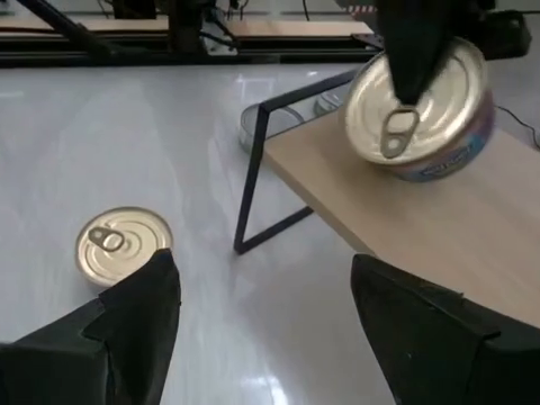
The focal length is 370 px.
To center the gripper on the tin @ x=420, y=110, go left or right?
Should be right.
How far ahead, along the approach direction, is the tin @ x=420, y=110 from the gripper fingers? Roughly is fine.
Close to 13 centimetres.
